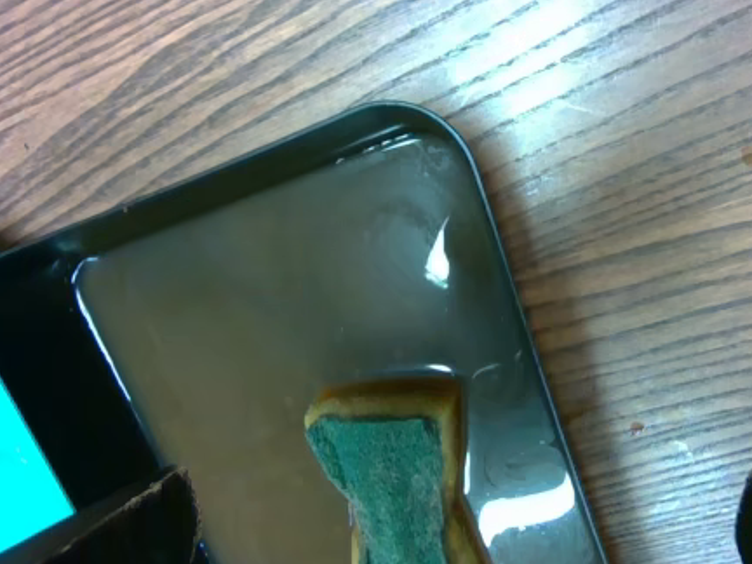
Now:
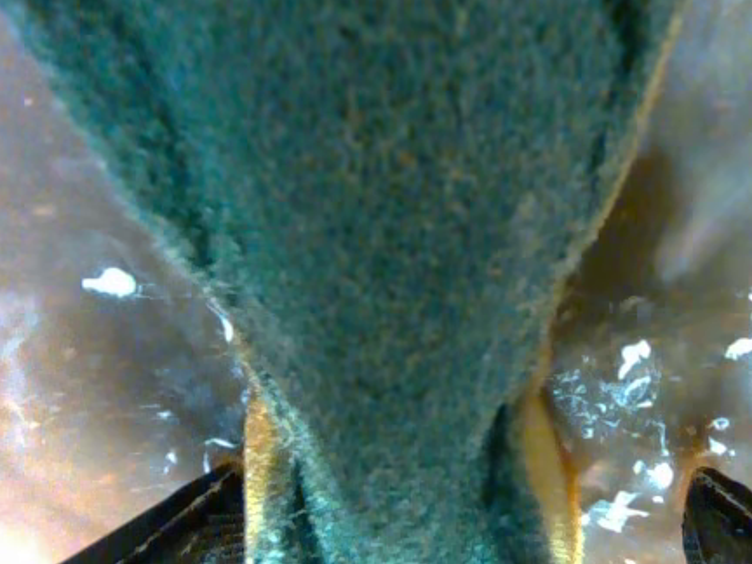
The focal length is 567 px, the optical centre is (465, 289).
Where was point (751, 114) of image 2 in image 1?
[514, 437]
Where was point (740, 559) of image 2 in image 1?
on the gripper
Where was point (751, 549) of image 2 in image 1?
on the gripper
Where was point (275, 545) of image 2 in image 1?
out of view
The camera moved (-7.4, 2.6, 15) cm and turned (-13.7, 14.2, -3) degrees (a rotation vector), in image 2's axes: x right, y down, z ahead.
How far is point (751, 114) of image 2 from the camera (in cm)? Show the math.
In image 1: (514, 437)
Lens distortion: small
Corrected for the turn = (514, 437) rotated by (13.7, -14.2, 3) degrees = (368, 297)
Parallax in x = 368 - 751 = -383 px
Pixels from centre = 368 - 465 = -97 px
Depth = (focal length * move right - pixels from centre * move ahead) / parallax = (567 * (-7.4) - (-97) * 15) / (-383) = (-4195.8 - (-1455)) / (-383) = -2740.8 / (-383) = 7.2 cm
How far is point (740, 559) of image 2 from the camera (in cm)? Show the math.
In image 1: it moves with the camera, so can't triangulate
Depth: about 7.6 cm
